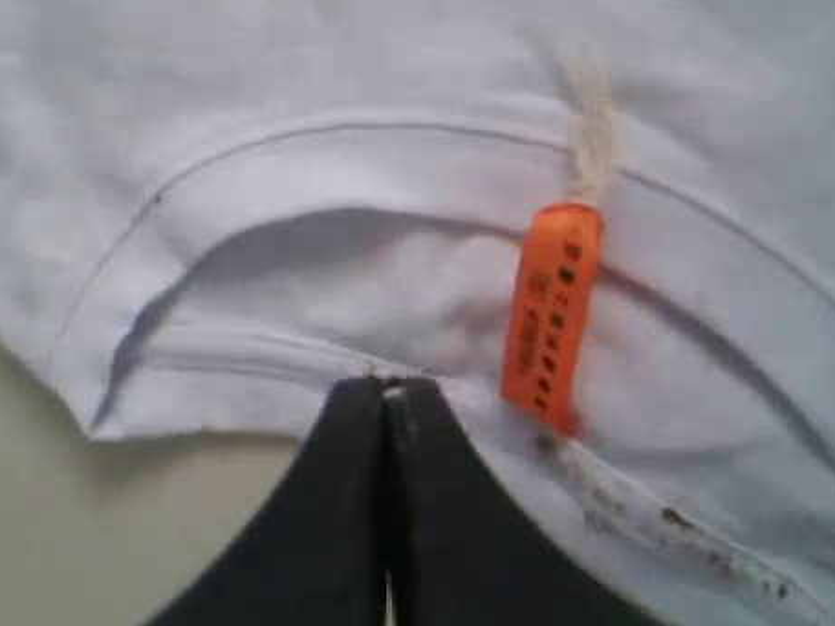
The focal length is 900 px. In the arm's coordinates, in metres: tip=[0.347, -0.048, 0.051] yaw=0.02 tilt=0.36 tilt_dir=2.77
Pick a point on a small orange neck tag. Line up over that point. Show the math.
Small orange neck tag: at (563, 246)
Going straight down, the gripper lands at: (493, 291)
Error right in the picture ≈ 0.015 m
Error up in the picture ≈ 0.016 m
Picture right, in the arm's axes = (cos(yaw), sin(yaw)) = (cos(0.02), sin(0.02)) = (1.000, 0.020)
Picture up, in the arm's axes = (-sin(yaw), cos(yaw)) = (-0.020, 1.000)
Move = error right · picture right + error up · picture up = 0.015 · (1.000, 0.020) + 0.016 · (-0.020, 1.000) = (0.015, 0.016) m
Target = tip + move = (0.347, -0.048) + (0.015, 0.016) = (0.362, -0.032) m
Length of the move = √(0.015² + 0.016²) = 0.022 m
Lined up before moving (within 0.02 m)? 0.022 ≥ 0.02, so no
